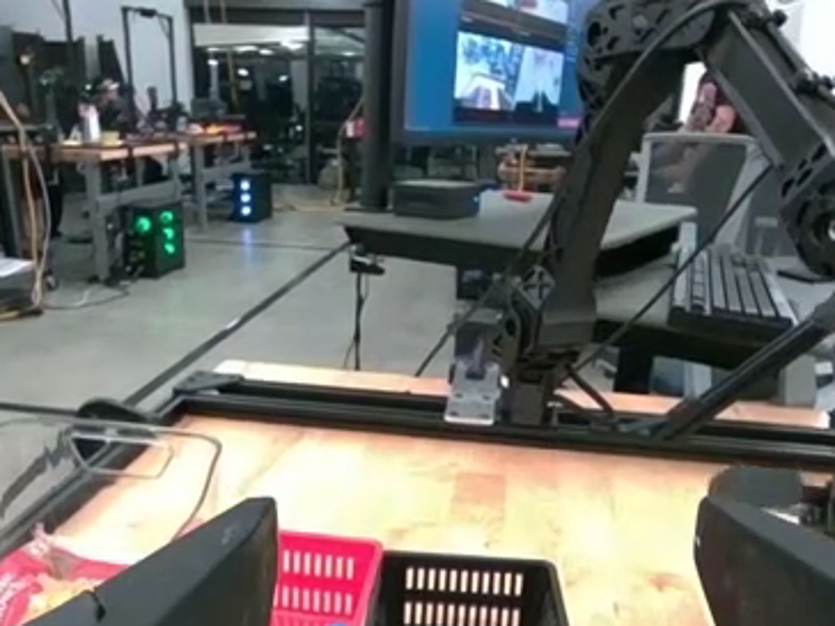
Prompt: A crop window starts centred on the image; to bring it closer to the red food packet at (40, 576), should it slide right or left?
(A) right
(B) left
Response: B

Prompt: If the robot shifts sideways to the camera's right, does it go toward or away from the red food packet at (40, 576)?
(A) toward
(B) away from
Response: B

